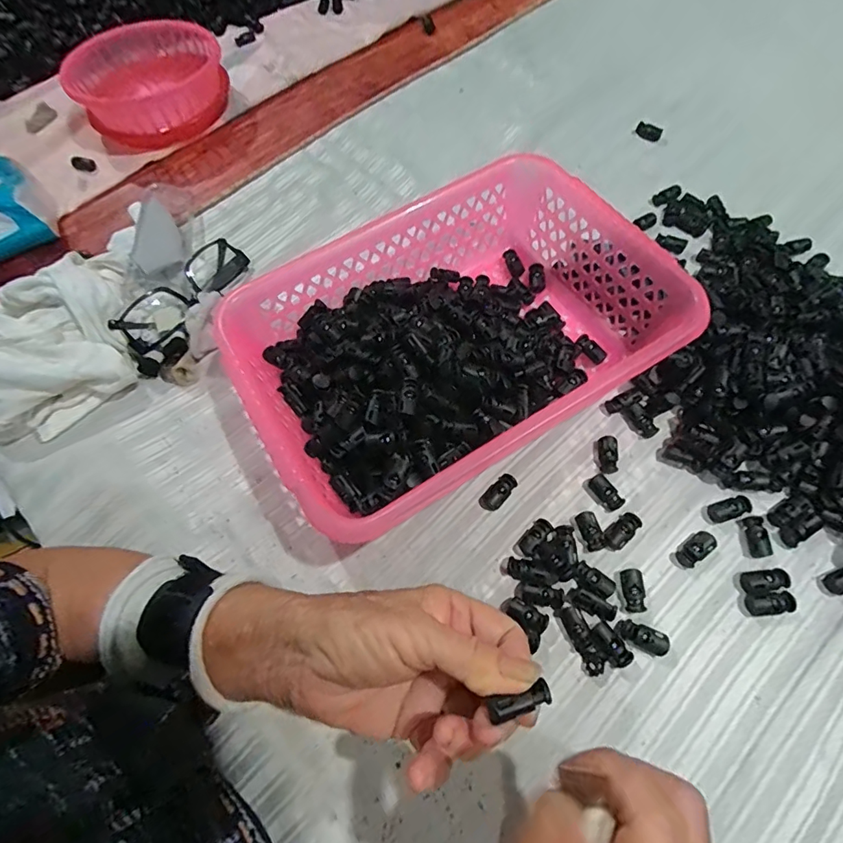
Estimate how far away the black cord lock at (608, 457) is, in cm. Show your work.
Edges: (605, 435), (608, 474)
Real span ≈ 2.9 cm
Span in pixels = √((608 − 605)² + (474 − 435)²) = 39 px
Focal length ≈ 480 px
Depth = focal length × real span ÷ span in pixels = 480 × 2.9 ÷ 39 = 35.7 cm
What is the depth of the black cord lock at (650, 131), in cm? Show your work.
Edges: (636, 126), (661, 137)
Real span ≈ 2.9 cm
Span in pixels = √((661 − 636)² + (137 − 126)²) = 27 px
Depth = focal length × real span ÷ span in pixels = 480 × 2.9 ÷ 27 = 51.6 cm
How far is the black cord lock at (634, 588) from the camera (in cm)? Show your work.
Edges: (629, 568), (637, 613)
Real span ≈ 3.0 cm
Span in pixels = √((637 − 629)² + (613 − 568)²) = 46 px
Depth = focal length × real span ÷ span in pixels = 480 × 3.0 ÷ 46 = 31.3 cm
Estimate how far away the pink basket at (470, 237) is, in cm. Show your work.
Edges: (277, 475), (654, 239)
Real span ≈ 34.2 cm
Span in pixels = √((654 − 277)² + (475 − 239)²) = 445 px
Depth = focal length × real span ÷ span in pixels = 480 × 34.2 ÷ 445 = 36.9 cm
